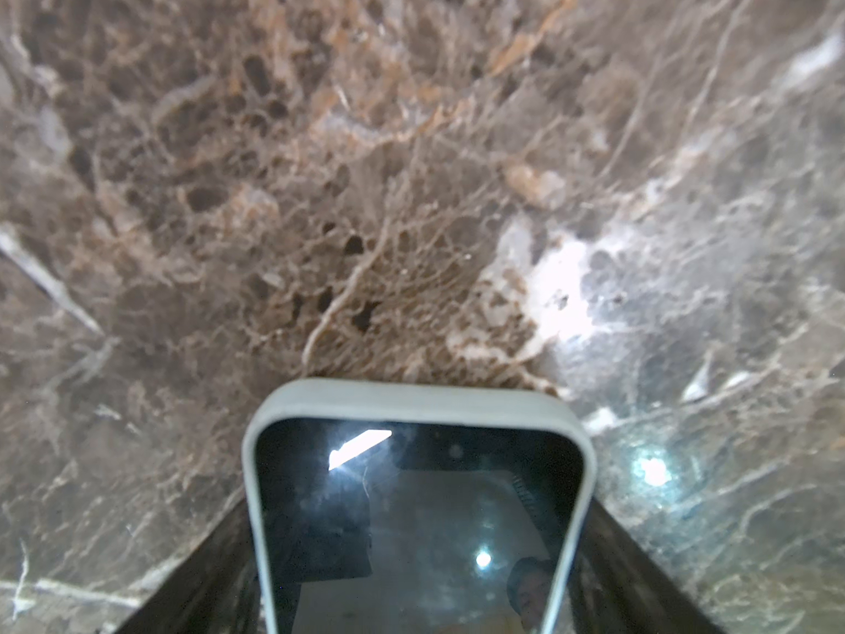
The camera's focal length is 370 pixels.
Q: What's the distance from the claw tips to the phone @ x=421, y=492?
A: 2 centimetres
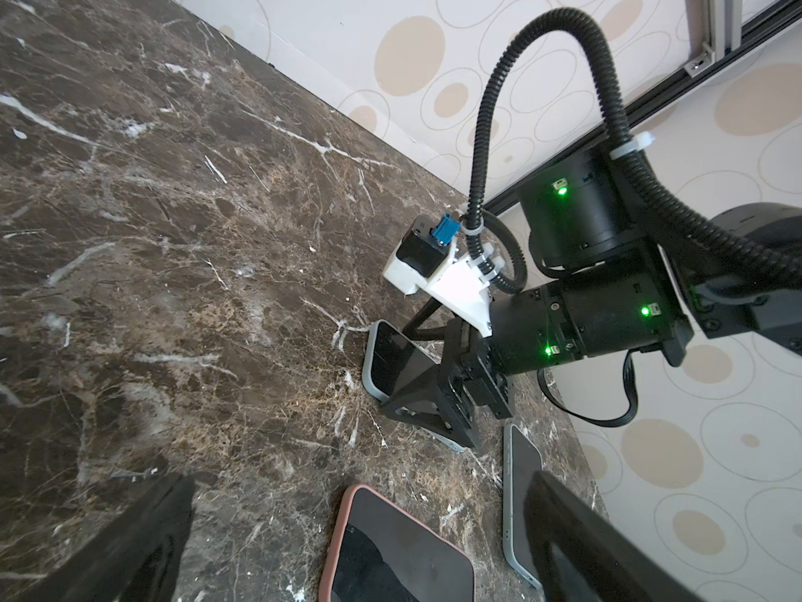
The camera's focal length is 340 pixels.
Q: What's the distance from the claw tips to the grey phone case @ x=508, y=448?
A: 39 centimetres
